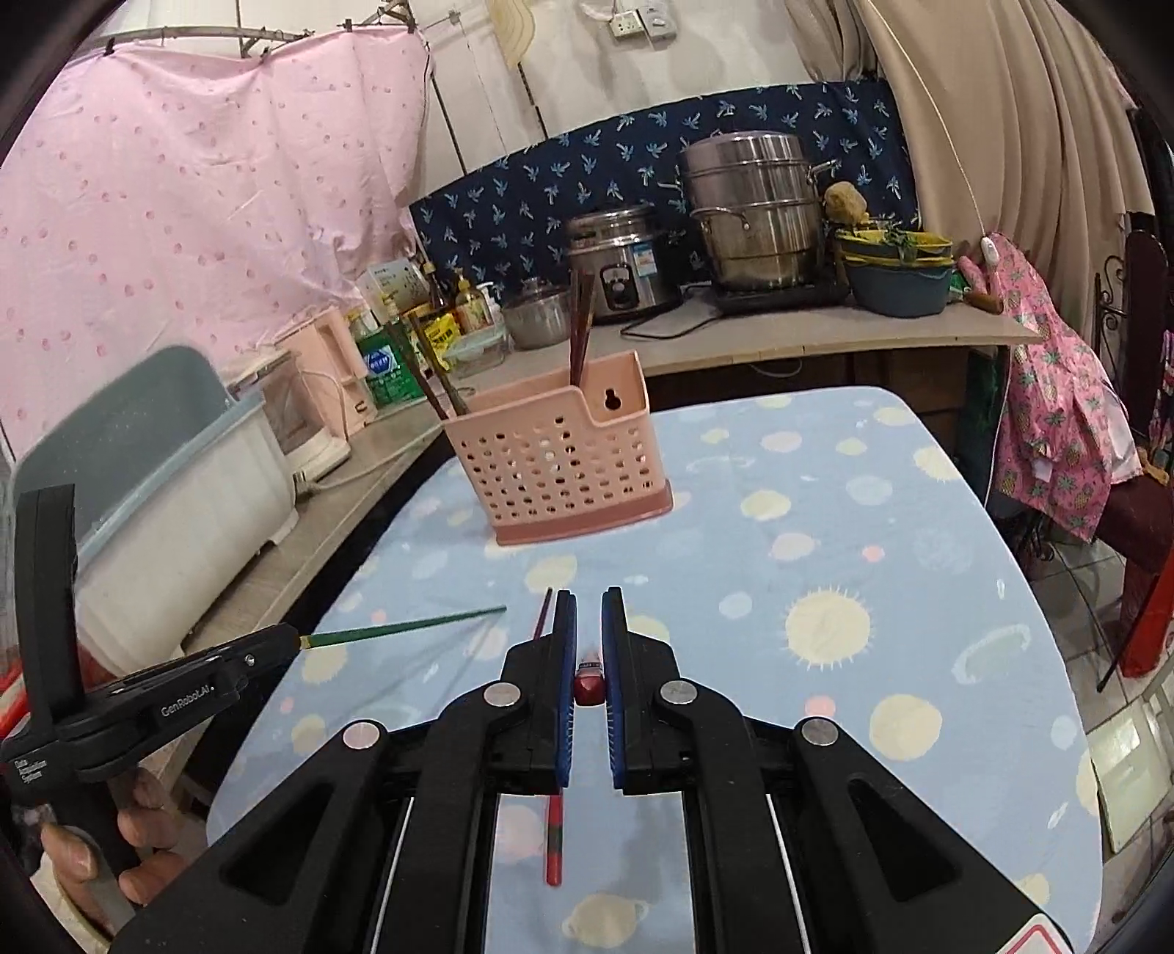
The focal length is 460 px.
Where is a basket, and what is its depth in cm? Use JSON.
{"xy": [556, 461], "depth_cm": 40.5}
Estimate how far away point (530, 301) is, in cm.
94.0
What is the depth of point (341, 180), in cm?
85.5
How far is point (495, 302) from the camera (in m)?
1.312
